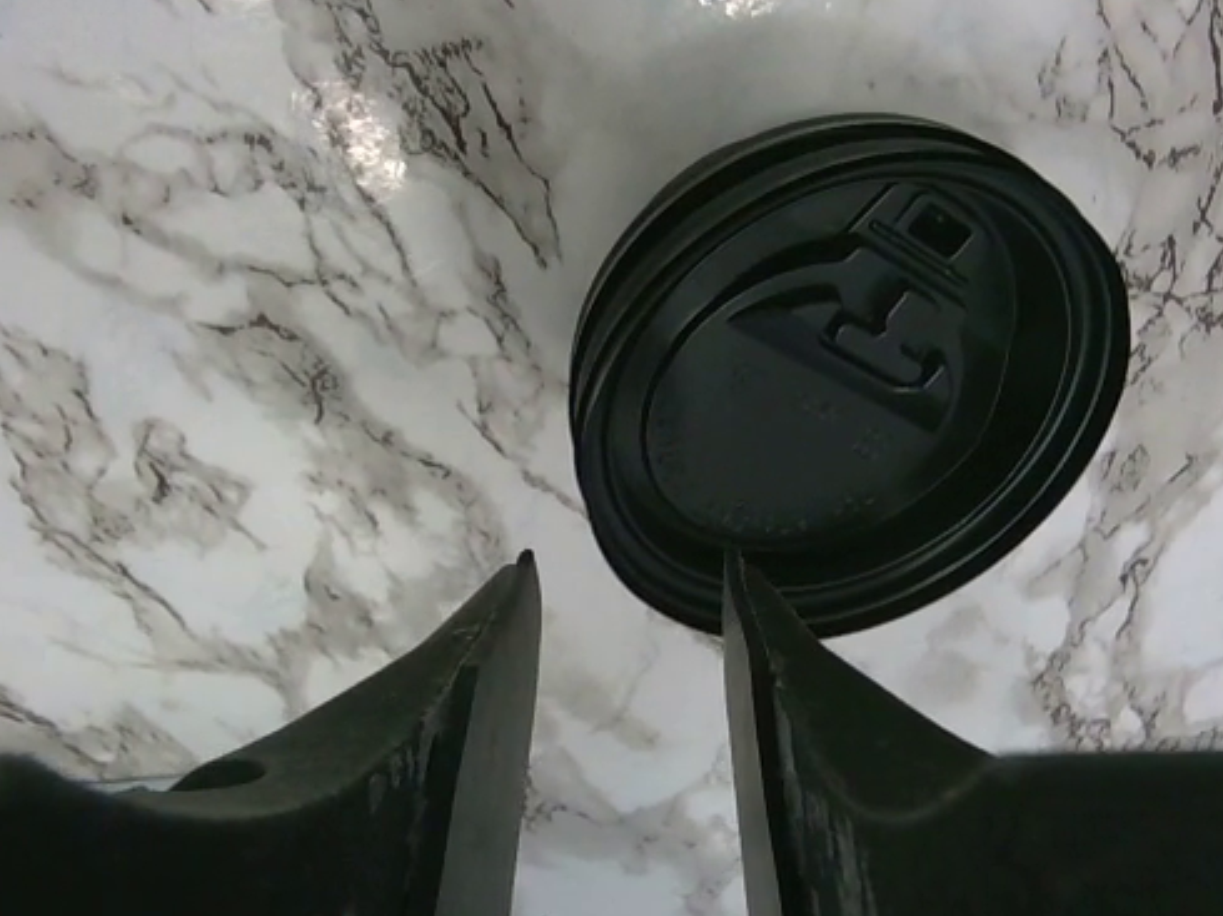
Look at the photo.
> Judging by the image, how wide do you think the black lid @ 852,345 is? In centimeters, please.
9
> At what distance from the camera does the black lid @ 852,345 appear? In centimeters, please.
16
